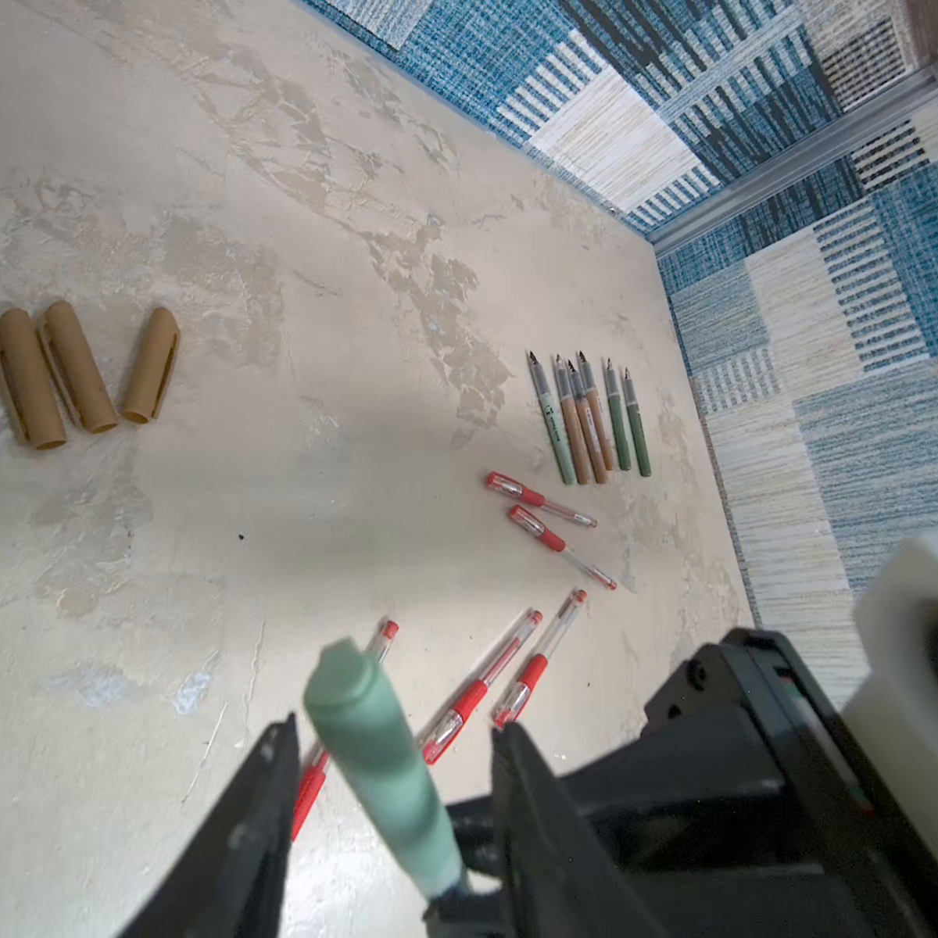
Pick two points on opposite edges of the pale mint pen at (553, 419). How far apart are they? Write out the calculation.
Real size ≈ 12.2 cm
Edge pixels: (533, 354), (573, 484)
Apparent size = √((573 − 533)² + (484 − 354)²) = 136 px
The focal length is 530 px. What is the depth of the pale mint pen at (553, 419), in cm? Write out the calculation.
Distance from the camera = focal length × real size ÷ apparent size = 530 × 12.2 ÷ 136 = 47.5 cm
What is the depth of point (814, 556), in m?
0.708
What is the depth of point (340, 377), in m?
0.349
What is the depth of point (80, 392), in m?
0.237
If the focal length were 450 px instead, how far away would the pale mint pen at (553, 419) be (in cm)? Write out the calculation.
Distance from the camera = focal length × real size ÷ apparent size = 450 × 12.2 ÷ 136 = 40.4 cm
